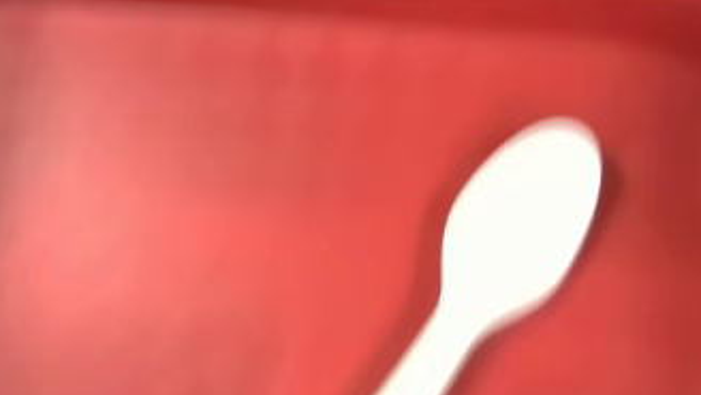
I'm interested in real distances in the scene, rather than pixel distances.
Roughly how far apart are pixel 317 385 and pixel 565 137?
0.311 ft

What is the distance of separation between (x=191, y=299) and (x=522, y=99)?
0.111 meters

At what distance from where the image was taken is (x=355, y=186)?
200 millimetres

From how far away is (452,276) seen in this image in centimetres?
18.5

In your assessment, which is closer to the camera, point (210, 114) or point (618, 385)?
point (618, 385)

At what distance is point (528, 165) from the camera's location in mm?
176

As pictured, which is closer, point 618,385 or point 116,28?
point 618,385

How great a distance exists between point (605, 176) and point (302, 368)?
100mm

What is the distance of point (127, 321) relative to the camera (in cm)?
20.3

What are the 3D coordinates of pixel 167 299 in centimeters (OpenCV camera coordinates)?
(-5.3, 3.0, 20.3)

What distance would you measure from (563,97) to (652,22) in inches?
1.14

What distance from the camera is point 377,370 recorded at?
0.190 metres

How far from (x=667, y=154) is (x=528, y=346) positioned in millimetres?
64

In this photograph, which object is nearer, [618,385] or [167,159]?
[618,385]

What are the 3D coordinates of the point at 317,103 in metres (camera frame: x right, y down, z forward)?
(-0.010, -0.027, 0.205)

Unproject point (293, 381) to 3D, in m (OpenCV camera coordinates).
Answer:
(-0.016, 0.052, 0.194)

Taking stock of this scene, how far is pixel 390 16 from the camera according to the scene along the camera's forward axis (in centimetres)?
19.9

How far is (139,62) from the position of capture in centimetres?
21.6

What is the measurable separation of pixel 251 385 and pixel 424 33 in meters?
0.111

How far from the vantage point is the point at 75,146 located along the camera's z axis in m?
0.214

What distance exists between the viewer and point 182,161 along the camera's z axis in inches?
8.21
